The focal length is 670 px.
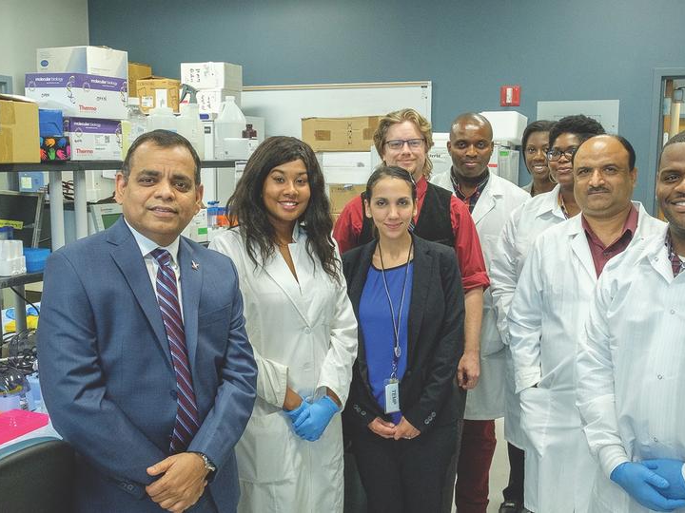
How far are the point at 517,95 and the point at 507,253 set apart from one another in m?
2.89

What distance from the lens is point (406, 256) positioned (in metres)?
2.01

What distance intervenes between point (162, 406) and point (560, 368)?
1116 mm

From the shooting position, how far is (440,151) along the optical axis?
3992mm

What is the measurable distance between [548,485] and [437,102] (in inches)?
148

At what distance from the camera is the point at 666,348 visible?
140 cm

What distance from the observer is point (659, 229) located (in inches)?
76.1

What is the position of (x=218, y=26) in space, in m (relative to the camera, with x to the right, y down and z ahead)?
(-1.08, -2.01, 5.85)

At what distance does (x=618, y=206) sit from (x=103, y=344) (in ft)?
4.72

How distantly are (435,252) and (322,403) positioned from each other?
570mm

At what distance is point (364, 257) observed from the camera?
201 centimetres

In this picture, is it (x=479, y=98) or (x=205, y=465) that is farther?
(x=479, y=98)

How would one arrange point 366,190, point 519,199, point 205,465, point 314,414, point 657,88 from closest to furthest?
1. point 205,465
2. point 314,414
3. point 366,190
4. point 519,199
5. point 657,88

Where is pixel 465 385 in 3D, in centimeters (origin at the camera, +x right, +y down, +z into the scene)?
(40, 42, 212)

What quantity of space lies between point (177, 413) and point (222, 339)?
0.19m

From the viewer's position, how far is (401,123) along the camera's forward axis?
2444 mm

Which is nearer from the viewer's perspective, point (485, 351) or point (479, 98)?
point (485, 351)

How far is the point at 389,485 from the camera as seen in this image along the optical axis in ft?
6.29

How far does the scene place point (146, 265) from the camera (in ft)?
4.80

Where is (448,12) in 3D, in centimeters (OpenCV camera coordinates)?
(81, -187, 505)

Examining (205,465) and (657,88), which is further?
(657,88)

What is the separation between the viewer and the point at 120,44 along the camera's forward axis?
6.22 m

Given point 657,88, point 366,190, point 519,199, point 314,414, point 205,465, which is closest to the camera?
point 205,465
